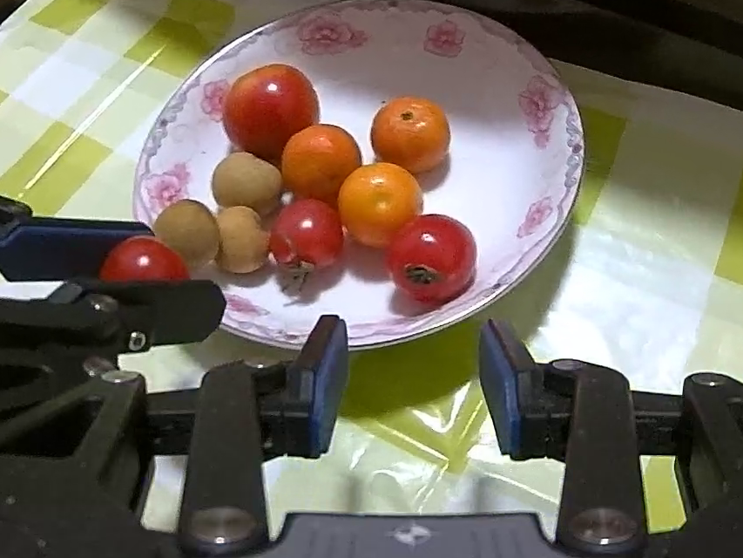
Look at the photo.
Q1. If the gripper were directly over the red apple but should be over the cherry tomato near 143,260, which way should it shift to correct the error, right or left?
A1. left

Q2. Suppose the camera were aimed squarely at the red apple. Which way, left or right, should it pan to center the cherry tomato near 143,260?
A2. left

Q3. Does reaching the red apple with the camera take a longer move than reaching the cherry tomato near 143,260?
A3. yes

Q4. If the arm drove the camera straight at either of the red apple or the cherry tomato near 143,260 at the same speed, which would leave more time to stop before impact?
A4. the red apple

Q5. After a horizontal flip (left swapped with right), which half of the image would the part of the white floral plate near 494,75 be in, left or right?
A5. left

